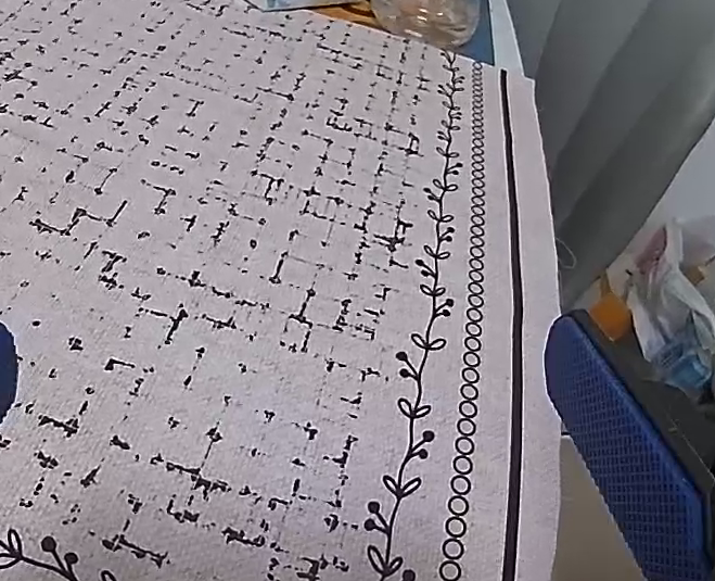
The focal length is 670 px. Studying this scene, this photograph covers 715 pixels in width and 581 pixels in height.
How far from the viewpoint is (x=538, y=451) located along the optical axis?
0.344 metres

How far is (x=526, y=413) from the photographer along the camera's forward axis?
0.360 metres

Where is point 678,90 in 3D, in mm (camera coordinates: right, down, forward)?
(414, -228, 751)

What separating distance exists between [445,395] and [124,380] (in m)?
0.163

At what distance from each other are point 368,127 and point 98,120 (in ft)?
0.688

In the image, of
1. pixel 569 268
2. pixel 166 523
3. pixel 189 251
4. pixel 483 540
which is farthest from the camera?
pixel 569 268

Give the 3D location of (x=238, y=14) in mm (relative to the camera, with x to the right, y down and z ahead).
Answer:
(-114, -265, 599)

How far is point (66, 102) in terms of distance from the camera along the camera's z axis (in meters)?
0.432

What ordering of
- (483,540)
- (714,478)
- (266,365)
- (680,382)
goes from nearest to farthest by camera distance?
(714,478), (483,540), (266,365), (680,382)

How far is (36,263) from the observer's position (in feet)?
1.082

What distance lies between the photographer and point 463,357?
1.230 feet

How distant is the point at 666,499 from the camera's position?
0.082 metres

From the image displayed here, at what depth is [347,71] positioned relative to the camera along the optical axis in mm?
574

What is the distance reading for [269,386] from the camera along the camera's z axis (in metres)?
0.326

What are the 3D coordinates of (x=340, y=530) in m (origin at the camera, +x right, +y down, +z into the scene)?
(-0.005, 0.107, 0.283)

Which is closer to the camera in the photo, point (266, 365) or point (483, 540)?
point (483, 540)

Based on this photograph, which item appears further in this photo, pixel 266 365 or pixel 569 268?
pixel 569 268

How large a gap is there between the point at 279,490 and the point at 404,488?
0.193 feet

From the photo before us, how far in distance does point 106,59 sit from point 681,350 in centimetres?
104.4

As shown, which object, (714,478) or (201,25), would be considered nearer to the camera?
(714,478)

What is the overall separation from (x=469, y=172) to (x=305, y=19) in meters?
0.254

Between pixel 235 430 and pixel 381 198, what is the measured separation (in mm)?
213

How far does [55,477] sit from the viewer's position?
258 millimetres
